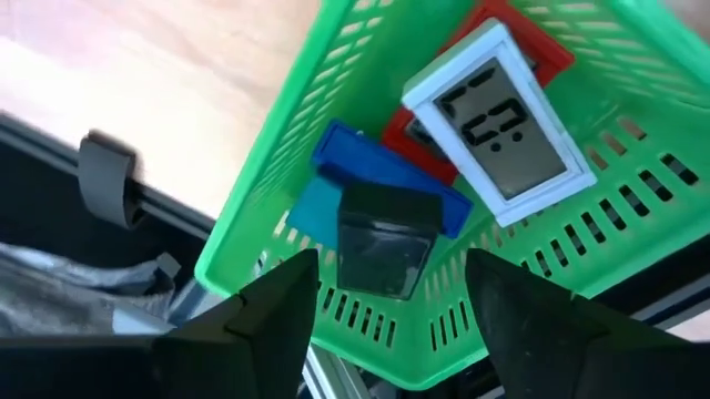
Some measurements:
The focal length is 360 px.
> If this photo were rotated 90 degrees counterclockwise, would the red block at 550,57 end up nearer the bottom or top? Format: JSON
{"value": "top"}
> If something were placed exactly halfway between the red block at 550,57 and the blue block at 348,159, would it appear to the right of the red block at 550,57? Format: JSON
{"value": "no"}
